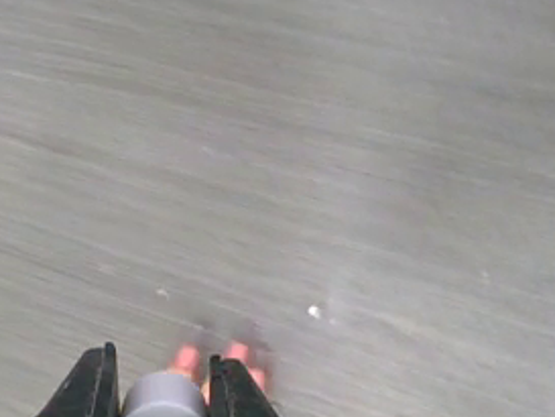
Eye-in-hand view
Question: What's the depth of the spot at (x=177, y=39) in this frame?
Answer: It's 39.9 centimeters away.

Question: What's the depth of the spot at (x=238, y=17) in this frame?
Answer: It's 39.2 centimeters away.

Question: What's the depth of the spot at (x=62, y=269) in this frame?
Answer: It's 42.5 centimeters away.

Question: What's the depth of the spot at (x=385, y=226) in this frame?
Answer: It's 38.2 centimeters away.

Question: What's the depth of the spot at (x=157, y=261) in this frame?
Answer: It's 41.1 centimeters away.

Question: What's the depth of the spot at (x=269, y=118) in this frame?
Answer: It's 39.2 centimeters away.

